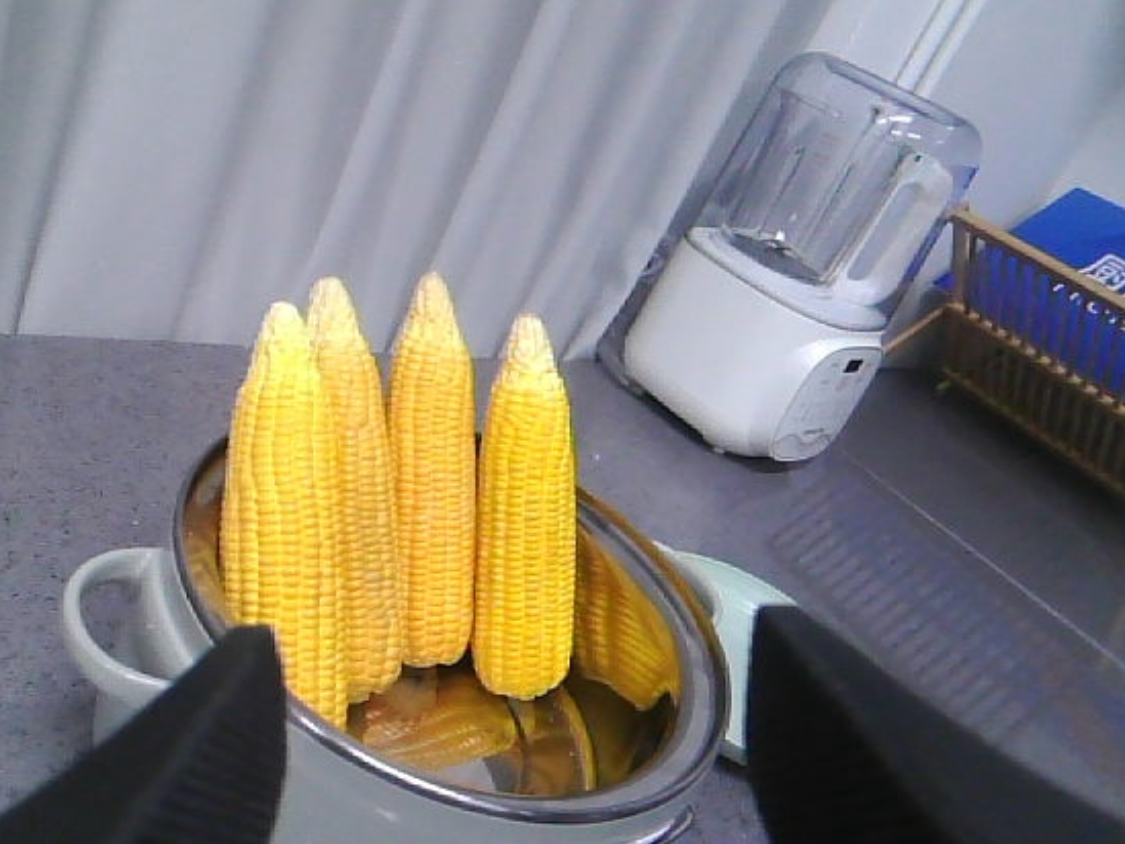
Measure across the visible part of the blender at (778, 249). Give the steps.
True span ≈ 21.3 cm
Opposite edges: (705, 207), (892, 314)
Apparent span = sqrt((892 - 705)^2 + (314 - 207)^2) = 215 px
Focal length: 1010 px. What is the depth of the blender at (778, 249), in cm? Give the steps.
Depth = focal length * true span / apparent span = 1010 * 21.3 / 215 = 100.1 cm
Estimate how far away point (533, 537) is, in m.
0.472
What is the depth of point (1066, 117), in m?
1.365
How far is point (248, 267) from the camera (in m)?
0.775
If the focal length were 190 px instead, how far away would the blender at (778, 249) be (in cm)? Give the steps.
Depth = focal length * true span / apparent span = 190 * 21.3 / 215 = 18.8 cm
